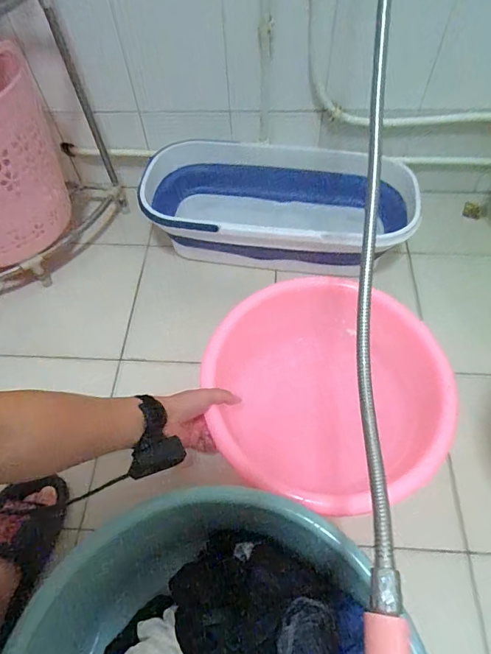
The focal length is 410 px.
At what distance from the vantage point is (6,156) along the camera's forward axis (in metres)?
0.678

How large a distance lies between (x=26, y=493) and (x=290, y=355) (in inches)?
18.77

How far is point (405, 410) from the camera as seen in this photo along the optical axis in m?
0.600

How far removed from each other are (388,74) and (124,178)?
0.653m

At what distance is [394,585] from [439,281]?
32.53 inches

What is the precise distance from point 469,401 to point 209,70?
2.747 feet

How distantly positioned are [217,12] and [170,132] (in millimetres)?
249

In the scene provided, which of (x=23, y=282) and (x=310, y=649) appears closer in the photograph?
(x=310, y=649)

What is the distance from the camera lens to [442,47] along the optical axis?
2.443 feet

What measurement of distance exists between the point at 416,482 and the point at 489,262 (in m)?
0.607

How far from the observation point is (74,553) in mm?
492

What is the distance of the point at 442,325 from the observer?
1018 mm

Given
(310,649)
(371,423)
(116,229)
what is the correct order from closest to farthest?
(371,423)
(310,649)
(116,229)

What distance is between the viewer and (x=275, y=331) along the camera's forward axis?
2.406 ft

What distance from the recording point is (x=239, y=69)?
808 millimetres

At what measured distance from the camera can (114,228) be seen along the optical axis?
1010 millimetres

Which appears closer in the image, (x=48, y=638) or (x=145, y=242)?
(x=48, y=638)

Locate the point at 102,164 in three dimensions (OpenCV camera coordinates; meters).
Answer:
(-0.360, -0.410, 1.040)

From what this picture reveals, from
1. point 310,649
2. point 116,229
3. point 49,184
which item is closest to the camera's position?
point 310,649

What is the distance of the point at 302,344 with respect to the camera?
0.737 m

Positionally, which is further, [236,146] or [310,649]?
[236,146]

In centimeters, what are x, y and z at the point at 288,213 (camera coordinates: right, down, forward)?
(10.2, -27.1, 98.1)

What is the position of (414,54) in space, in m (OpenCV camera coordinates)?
(0.306, -0.492, 0.746)
